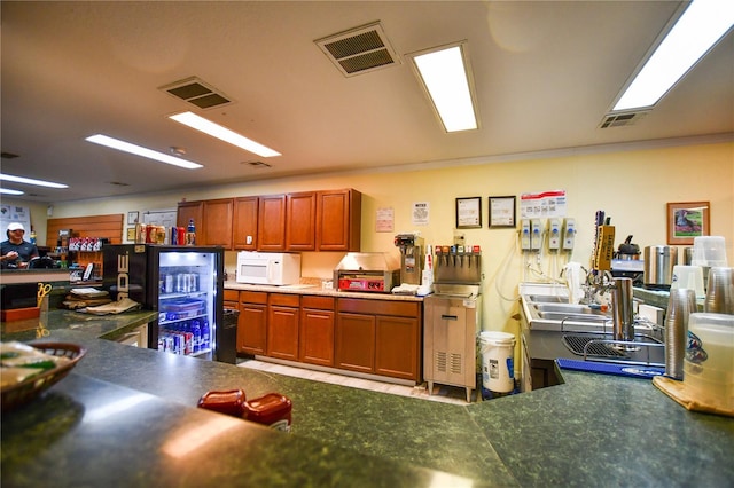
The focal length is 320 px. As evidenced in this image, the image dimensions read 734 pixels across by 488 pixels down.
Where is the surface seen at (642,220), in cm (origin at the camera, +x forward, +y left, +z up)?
(317, -272, 23)

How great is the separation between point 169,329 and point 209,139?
6.15 feet

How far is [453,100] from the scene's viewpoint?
7.87ft

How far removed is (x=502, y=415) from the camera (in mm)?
875

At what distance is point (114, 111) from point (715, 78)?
4.32 m

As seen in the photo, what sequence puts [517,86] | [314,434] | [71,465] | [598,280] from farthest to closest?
[517,86], [598,280], [314,434], [71,465]

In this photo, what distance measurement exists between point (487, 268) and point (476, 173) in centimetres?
111

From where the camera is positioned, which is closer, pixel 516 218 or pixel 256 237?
pixel 516 218

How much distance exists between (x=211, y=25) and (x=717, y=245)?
10.3ft

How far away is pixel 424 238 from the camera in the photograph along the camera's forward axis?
3.97m

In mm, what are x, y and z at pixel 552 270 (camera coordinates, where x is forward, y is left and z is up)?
(3436, -1978, -288)

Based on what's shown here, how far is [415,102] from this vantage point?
2.43m

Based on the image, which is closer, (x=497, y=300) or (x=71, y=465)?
(x=71, y=465)

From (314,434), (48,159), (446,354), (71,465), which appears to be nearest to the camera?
(71,465)

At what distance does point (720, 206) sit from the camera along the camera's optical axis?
9.64 feet

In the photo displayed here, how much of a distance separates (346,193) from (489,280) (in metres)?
1.98

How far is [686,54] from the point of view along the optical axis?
184 cm

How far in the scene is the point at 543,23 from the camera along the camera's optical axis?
63.2 inches

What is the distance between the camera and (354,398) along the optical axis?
960mm

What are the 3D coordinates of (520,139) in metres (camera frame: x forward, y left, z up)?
(3.13, -1.49, 1.02)

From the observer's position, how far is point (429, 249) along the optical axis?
3.81 m

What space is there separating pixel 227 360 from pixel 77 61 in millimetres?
2417
